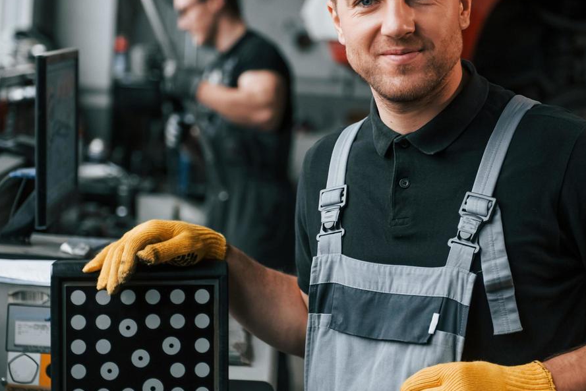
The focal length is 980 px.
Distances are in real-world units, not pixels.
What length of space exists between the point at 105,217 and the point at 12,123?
0.58 m

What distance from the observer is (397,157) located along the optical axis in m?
1.53

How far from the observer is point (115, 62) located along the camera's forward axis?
6.08 meters

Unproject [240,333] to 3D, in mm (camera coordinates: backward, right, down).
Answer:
(-2011, -107, 284)

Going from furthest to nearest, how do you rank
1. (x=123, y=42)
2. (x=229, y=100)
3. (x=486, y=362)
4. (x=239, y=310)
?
1. (x=123, y=42)
2. (x=229, y=100)
3. (x=239, y=310)
4. (x=486, y=362)

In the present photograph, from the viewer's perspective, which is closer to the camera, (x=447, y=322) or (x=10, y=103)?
(x=447, y=322)

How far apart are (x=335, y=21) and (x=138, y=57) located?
16.9 feet

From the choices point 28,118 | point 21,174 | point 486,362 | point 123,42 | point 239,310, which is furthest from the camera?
point 123,42

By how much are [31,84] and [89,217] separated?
1050 millimetres

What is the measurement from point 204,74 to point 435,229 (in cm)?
257

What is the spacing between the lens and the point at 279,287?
5.68 feet

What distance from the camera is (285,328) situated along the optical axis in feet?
5.61

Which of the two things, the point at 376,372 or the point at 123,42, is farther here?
the point at 123,42

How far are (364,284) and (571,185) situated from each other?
34cm

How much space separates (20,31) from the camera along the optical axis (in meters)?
4.76

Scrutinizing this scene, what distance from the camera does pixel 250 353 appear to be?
77.0 inches

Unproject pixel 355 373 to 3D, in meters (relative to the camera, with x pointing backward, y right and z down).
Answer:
(-1.48, 0.10, 0.27)

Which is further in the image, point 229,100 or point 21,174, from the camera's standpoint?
point 229,100

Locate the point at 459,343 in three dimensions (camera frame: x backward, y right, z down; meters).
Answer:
(-1.40, 0.24, 0.21)

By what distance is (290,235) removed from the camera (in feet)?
12.4

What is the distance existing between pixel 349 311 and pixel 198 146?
13.0ft

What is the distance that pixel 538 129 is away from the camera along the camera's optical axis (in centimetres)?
144

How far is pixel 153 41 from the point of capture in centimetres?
828
